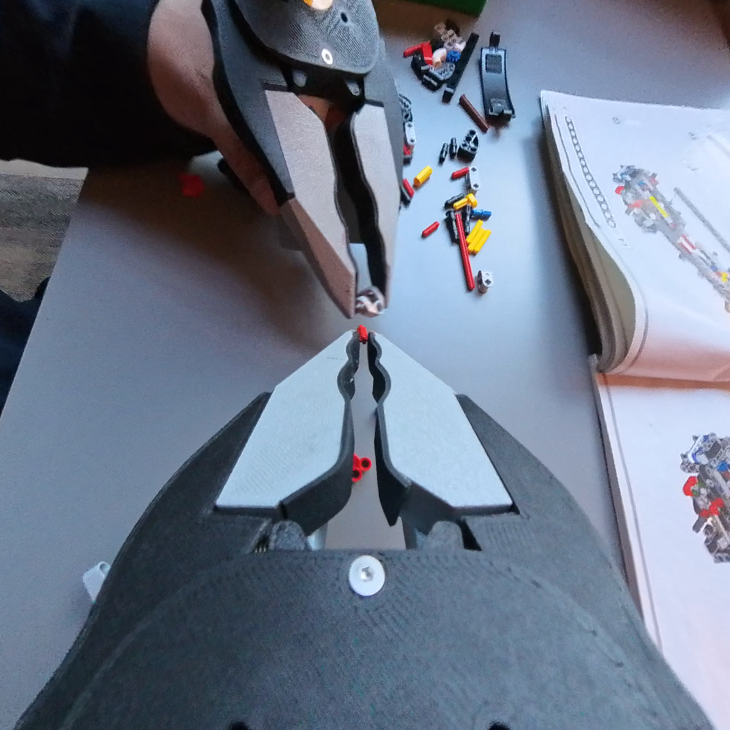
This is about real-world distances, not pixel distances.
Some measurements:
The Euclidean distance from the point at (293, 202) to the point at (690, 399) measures 276 mm.
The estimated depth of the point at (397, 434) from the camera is 81 mm.
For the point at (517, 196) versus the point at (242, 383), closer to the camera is the point at (242, 383).
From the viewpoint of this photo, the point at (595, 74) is 296 mm away.
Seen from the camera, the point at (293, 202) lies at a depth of 137 mm.
